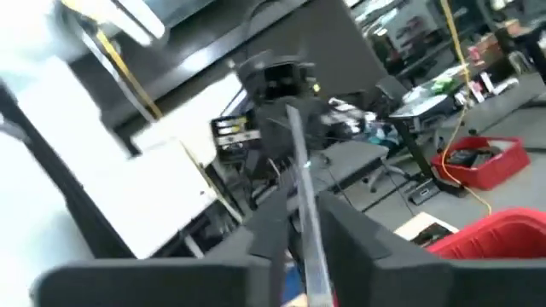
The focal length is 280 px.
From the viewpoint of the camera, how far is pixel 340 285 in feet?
0.268

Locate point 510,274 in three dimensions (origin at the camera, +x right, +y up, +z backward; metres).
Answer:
(0.030, -0.016, -0.036)

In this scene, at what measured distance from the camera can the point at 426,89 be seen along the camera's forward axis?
2.262m

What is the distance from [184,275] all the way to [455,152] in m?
2.851

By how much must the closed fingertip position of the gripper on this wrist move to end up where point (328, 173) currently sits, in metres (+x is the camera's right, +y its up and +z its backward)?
(0.194, -0.064, -1.043)

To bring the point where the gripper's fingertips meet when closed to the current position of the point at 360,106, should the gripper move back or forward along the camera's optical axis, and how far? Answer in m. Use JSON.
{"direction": "forward", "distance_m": 0.227}

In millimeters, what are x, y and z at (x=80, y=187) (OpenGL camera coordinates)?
(-477, -80, -658)

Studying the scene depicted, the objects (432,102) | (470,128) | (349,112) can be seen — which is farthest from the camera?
(470,128)

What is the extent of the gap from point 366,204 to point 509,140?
1.307 meters

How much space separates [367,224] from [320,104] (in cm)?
24.1

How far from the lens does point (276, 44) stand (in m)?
2.914

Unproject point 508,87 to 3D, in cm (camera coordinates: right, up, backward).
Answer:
(273.6, 79.4, -329.7)

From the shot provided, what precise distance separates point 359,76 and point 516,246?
9.233ft

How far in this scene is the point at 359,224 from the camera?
76mm

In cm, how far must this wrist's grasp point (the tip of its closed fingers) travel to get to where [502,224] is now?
48.4

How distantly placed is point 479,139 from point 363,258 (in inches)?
111.06

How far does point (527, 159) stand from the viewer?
203.7 centimetres

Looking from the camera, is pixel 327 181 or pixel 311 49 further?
pixel 311 49

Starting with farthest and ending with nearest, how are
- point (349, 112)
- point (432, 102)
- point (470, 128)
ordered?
point (470, 128)
point (432, 102)
point (349, 112)

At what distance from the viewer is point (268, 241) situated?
66mm

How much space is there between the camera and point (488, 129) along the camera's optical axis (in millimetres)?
2766

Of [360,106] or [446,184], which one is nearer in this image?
[360,106]

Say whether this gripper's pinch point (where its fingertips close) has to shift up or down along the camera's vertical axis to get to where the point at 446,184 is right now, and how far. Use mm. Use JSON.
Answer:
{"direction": "down", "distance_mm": 243}

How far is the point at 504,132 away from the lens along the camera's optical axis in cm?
256.1

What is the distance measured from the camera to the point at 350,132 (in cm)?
32.4

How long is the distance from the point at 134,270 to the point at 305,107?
271 mm

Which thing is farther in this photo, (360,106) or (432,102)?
(432,102)
